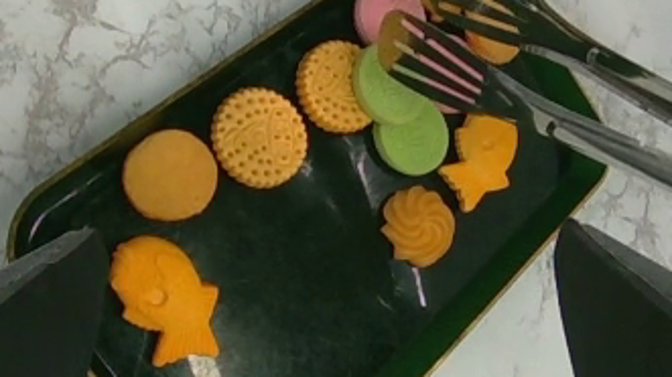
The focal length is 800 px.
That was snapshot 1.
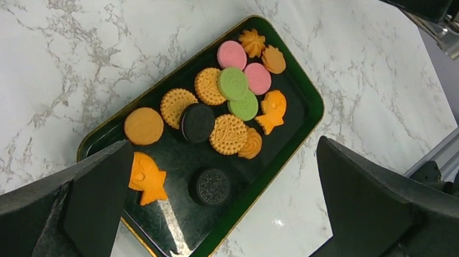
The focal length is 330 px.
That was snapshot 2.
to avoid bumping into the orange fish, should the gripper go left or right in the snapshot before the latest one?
right
